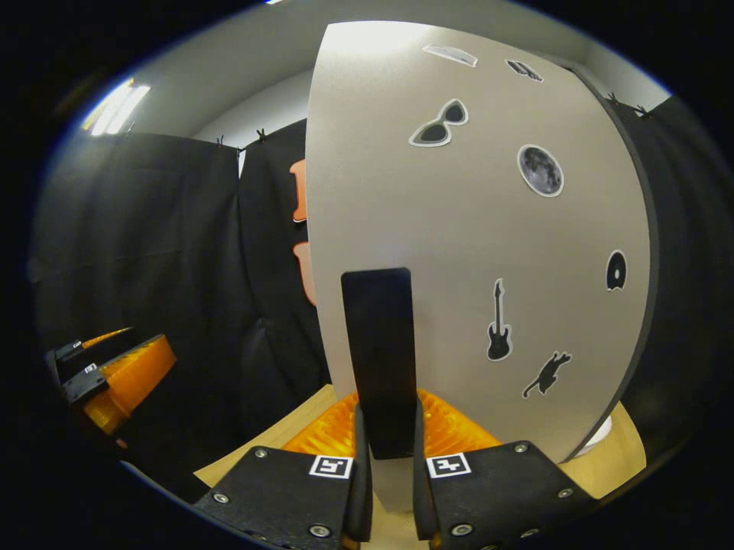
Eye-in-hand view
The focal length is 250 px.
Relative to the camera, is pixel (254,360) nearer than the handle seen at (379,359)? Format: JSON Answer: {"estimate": false}
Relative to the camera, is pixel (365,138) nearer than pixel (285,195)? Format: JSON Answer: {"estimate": true}
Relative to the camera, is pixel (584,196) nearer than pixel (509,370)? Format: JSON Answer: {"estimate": true}
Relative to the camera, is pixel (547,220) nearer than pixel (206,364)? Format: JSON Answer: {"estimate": true}
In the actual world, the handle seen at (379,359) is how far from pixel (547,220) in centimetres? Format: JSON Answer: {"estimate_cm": 13.7}
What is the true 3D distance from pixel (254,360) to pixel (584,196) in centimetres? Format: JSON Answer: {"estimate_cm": 117.6}
